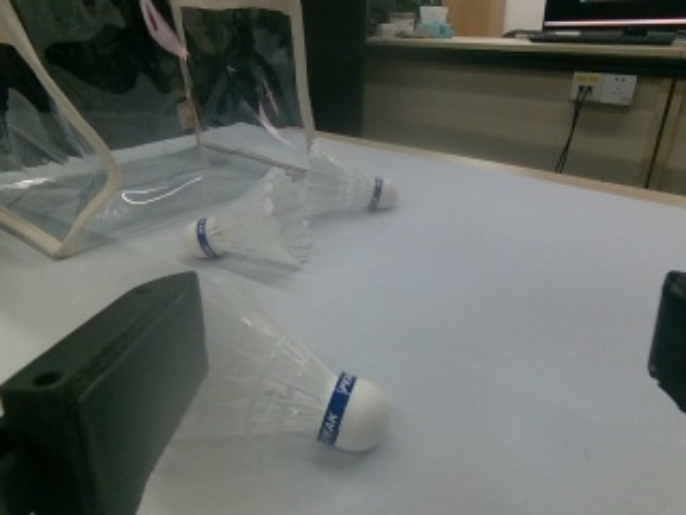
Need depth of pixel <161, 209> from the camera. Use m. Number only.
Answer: 0.412
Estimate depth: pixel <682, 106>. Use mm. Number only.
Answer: 1160
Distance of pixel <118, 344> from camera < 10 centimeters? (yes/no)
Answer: yes
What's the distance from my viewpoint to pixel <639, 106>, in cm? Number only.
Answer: 122.6
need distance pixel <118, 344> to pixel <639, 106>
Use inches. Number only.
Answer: 59.4
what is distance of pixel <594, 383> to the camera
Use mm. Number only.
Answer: 196
